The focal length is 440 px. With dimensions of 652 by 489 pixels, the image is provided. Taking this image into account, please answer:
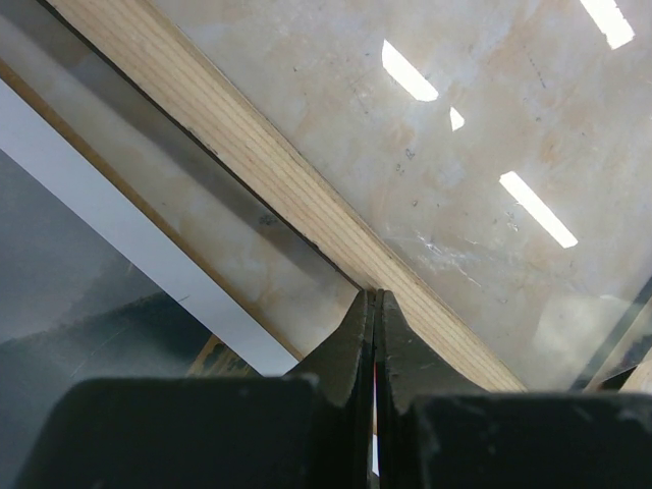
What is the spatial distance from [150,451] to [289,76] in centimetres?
12.9

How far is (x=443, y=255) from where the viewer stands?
0.18 meters

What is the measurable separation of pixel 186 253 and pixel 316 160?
2.02 inches

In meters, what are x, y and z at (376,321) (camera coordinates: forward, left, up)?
(0.114, -0.013, -0.020)

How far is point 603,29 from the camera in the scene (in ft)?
0.61

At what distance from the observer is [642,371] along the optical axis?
0.26 metres

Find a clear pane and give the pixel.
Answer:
(547, 132)

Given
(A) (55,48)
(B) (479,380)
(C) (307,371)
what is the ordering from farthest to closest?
(B) (479,380)
(A) (55,48)
(C) (307,371)

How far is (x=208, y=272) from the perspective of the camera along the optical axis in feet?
0.48

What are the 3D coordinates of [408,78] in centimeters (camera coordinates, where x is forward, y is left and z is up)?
(15.7, -3.0, 6.0)

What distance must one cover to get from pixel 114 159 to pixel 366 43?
0.286 ft

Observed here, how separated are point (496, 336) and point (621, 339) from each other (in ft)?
0.35

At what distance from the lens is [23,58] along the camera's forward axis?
118 mm

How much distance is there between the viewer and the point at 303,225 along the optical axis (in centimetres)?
13.6

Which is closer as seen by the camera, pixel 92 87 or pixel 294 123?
pixel 92 87

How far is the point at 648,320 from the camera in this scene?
251 mm

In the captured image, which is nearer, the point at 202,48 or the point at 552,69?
the point at 202,48

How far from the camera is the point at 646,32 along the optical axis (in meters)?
0.20
